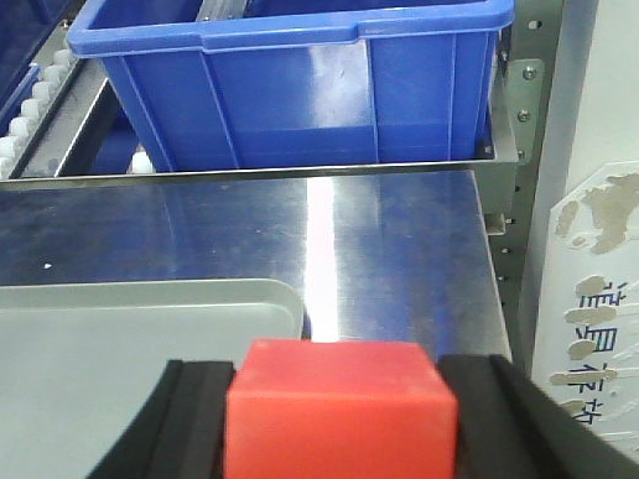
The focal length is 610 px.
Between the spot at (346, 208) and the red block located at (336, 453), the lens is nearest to the red block located at (336, 453).
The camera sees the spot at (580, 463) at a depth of 0.078 meters.
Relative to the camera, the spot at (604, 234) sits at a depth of 0.845 meters.
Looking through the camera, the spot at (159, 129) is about 0.556 meters away.
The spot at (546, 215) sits 0.834 meters from the camera.
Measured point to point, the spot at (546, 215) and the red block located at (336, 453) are 0.809 meters apart.
